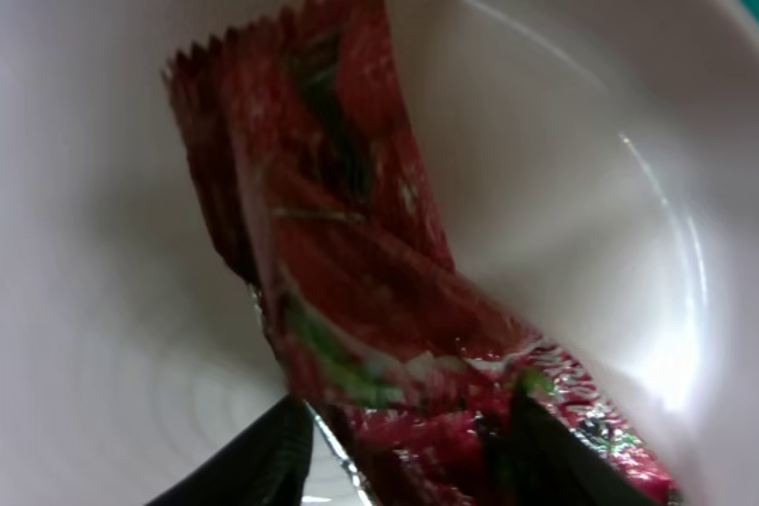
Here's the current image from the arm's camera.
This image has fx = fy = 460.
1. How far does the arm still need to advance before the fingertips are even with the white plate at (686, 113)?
0.6 cm
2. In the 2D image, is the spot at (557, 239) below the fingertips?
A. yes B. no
B.
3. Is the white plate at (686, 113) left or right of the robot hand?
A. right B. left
A.
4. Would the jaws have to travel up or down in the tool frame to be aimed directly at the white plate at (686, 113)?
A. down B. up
B.
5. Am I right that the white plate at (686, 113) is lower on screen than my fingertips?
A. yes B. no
B.
